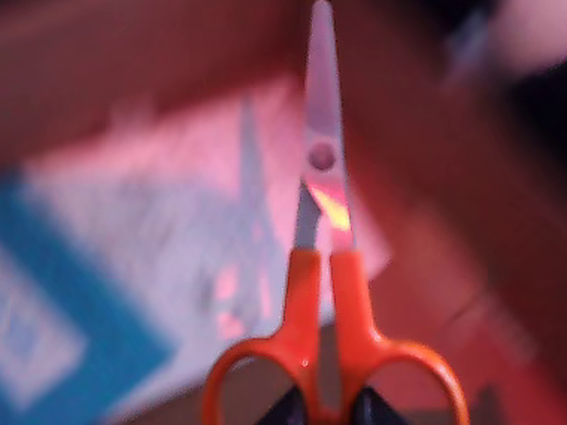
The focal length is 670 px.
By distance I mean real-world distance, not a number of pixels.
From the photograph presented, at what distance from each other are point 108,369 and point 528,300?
0.126m

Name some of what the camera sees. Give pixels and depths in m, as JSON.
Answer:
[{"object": "cardboard box", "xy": [45, 123], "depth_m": 0.204}]

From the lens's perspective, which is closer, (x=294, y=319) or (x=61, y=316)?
(x=294, y=319)

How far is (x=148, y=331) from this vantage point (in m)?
0.202

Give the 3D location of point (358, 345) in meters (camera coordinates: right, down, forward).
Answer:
(0.014, 0.025, 0.126)

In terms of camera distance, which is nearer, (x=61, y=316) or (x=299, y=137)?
(x=61, y=316)

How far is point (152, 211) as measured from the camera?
0.220 metres

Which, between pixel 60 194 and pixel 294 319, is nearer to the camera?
pixel 294 319

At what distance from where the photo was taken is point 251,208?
22.5cm

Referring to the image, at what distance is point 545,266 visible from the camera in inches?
7.30

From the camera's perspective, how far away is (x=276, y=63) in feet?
0.808

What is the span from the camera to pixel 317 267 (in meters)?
0.131

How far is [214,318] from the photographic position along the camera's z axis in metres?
0.206

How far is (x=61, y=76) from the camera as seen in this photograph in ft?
0.623

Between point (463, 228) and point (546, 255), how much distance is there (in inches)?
1.32

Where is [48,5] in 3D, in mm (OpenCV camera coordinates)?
(-56, -49, 170)

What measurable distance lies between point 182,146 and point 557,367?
140 mm
